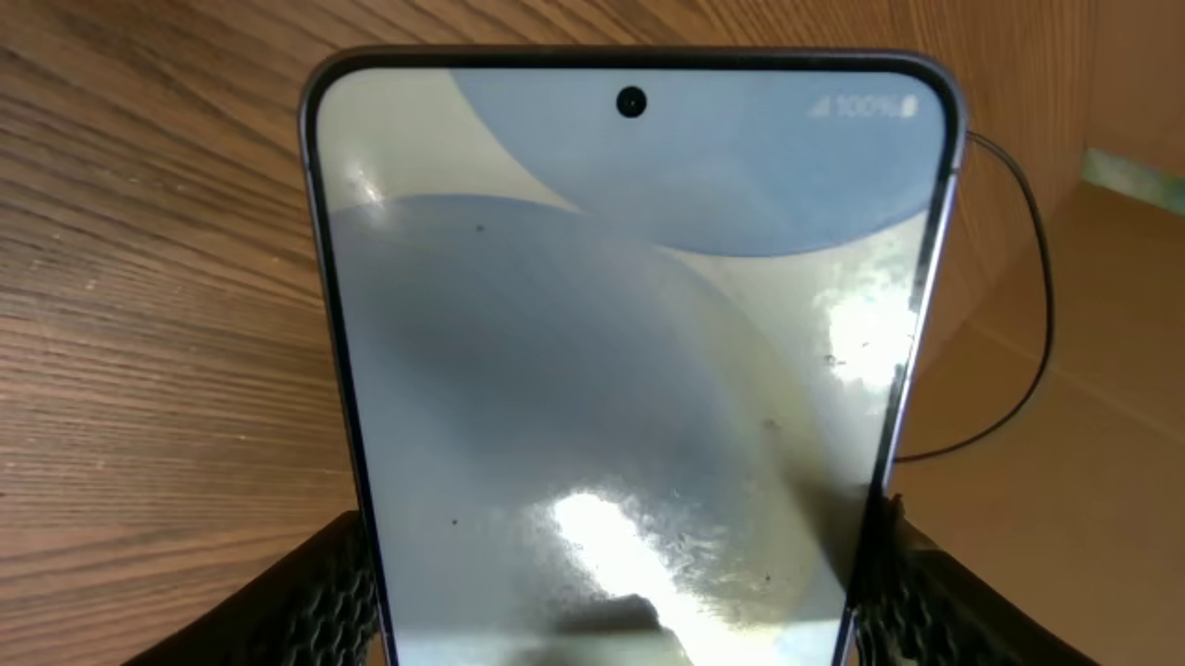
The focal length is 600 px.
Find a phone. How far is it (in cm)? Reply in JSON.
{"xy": [632, 224], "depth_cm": 6.9}
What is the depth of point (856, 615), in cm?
8.5
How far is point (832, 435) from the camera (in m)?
0.079
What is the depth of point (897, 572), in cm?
6.9
